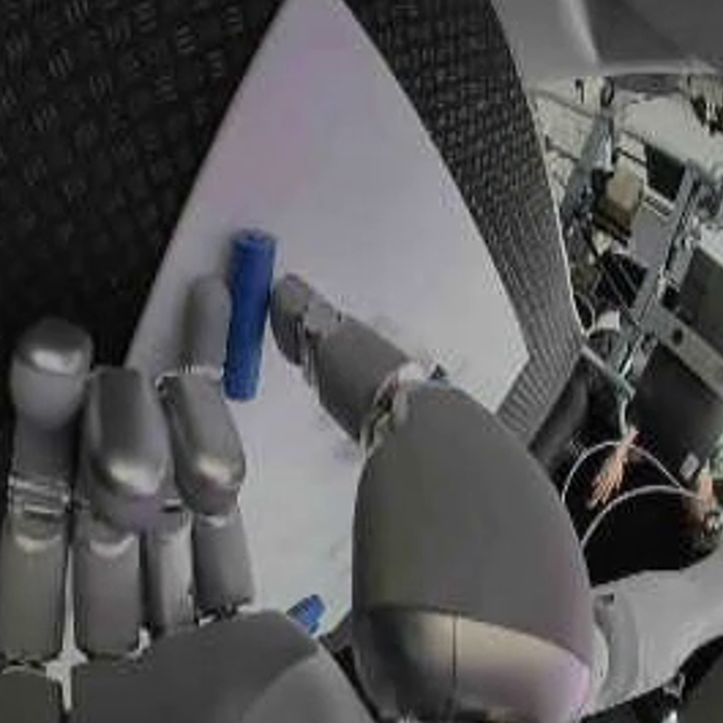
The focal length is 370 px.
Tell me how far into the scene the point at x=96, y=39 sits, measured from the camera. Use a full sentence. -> The camera sees the point at x=96, y=39 at a depth of 0.06 m.
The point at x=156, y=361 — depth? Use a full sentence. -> The depth of the point at x=156, y=361 is 0.11 m.
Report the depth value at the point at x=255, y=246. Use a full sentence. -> Measured from the camera, the point at x=255, y=246 is 0.11 m away.
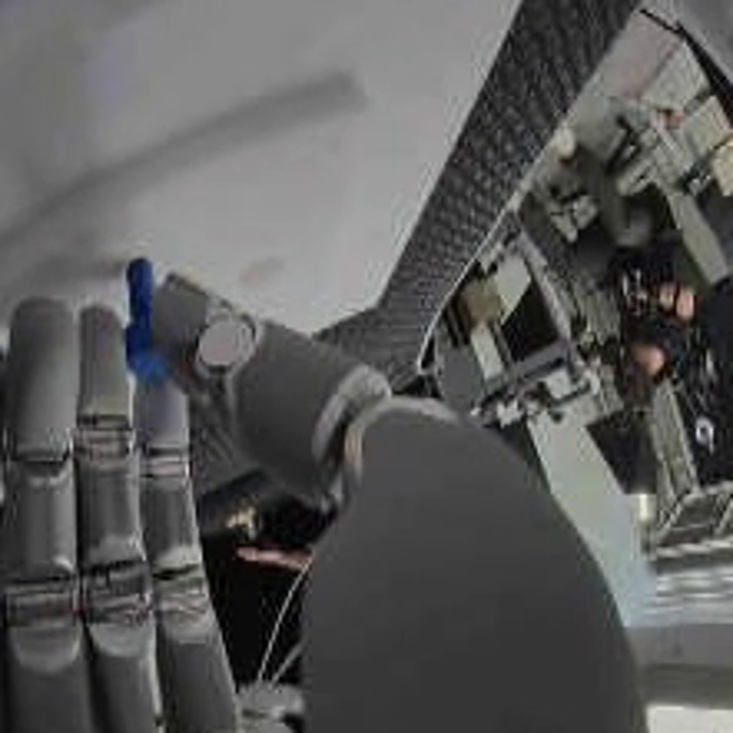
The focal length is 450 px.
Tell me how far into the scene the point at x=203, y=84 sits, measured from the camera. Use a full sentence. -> The camera sees the point at x=203, y=84 at a depth of 0.09 m.
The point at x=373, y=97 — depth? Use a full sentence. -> The depth of the point at x=373, y=97 is 0.12 m.
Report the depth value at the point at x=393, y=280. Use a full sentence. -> Measured from the camera, the point at x=393, y=280 is 0.28 m away.
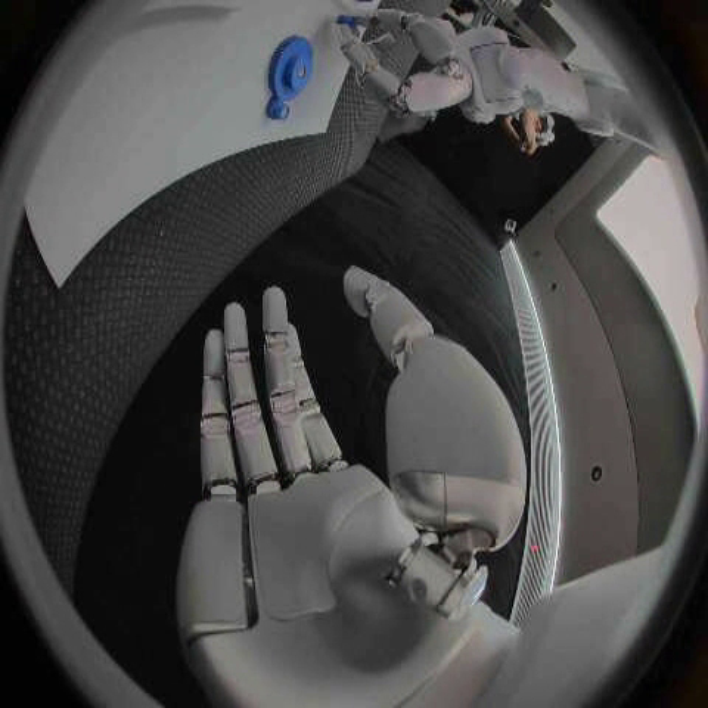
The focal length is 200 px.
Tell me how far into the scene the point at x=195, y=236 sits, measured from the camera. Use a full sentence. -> The camera sees the point at x=195, y=236 at a depth of 0.17 m.
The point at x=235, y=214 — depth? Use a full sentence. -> The depth of the point at x=235, y=214 is 0.21 m.
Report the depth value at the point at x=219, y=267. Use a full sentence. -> Measured from the camera, the point at x=219, y=267 is 0.24 m away.
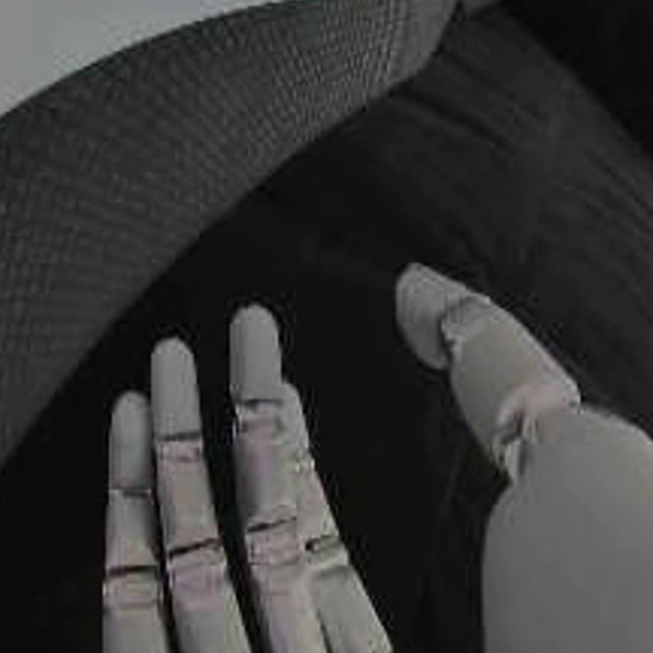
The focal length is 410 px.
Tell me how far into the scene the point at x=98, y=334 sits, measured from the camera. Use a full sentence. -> The camera sees the point at x=98, y=334 at a depth of 0.28 m.
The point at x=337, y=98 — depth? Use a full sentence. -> The depth of the point at x=337, y=98 is 0.46 m.
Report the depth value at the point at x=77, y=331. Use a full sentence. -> Measured from the camera, the point at x=77, y=331 is 0.25 m away.
